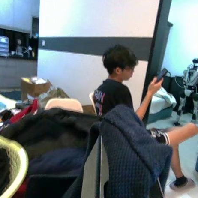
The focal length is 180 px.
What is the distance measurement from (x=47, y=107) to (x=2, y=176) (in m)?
0.73

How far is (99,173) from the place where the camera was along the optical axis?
6.8 centimetres

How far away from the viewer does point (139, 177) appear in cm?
6.5

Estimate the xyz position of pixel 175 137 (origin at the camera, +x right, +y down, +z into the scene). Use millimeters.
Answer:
(553, 282, 1258)

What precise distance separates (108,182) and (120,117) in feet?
0.10

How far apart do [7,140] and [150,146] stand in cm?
52.1

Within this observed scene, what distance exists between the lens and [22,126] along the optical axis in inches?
20.15

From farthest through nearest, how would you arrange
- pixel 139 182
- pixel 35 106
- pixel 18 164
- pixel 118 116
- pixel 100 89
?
pixel 100 89 → pixel 35 106 → pixel 18 164 → pixel 118 116 → pixel 139 182

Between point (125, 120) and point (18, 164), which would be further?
point (18, 164)

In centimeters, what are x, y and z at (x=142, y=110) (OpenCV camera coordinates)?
(31.1, 8.5, 124.2)

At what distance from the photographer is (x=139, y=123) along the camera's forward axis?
88mm

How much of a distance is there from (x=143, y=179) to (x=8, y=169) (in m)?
0.48

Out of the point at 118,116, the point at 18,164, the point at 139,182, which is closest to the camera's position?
the point at 139,182

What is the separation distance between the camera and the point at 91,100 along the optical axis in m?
1.30

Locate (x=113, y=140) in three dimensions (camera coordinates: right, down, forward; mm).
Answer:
(6, 19, 78)

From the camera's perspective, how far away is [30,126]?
51.0 cm

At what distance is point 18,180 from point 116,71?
97.6 centimetres

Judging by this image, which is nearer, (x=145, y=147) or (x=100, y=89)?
(x=145, y=147)

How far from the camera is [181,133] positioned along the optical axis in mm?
1276

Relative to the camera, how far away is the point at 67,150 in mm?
465

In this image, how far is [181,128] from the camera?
4.301 ft

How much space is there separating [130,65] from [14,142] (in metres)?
0.93
